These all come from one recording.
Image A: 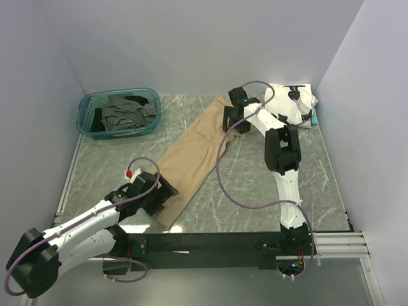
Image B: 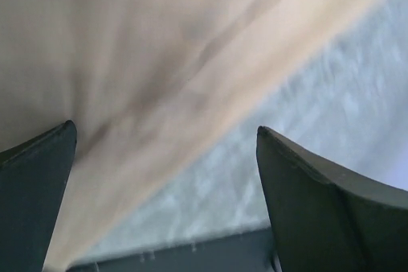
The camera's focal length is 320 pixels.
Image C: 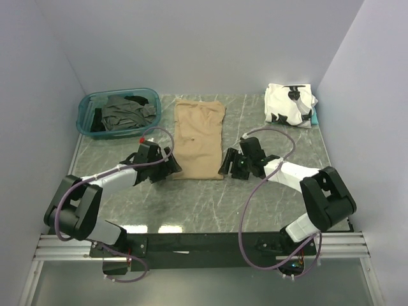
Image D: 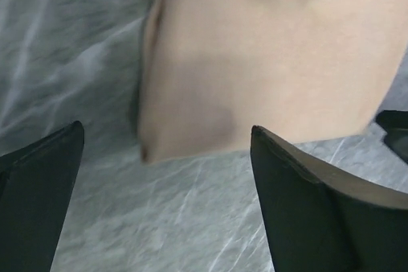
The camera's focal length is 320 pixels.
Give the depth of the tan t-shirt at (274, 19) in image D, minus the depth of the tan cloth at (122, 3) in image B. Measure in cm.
3.4 centimetres
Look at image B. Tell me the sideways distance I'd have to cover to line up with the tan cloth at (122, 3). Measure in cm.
1.9 centimetres left
